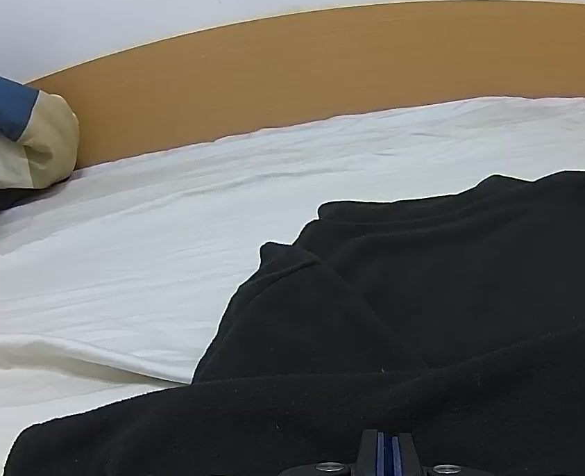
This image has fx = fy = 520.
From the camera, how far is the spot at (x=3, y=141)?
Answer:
0.830 m.
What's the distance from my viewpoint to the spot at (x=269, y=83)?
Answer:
0.982 m.
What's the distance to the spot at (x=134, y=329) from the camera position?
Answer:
0.332 m.
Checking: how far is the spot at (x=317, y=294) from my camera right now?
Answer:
0.272 m.
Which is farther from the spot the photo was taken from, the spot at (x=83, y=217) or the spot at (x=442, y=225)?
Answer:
The spot at (x=83, y=217).
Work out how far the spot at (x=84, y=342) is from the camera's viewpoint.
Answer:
0.298 m.
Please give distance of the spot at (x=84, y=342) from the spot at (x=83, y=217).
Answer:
0.397 m.
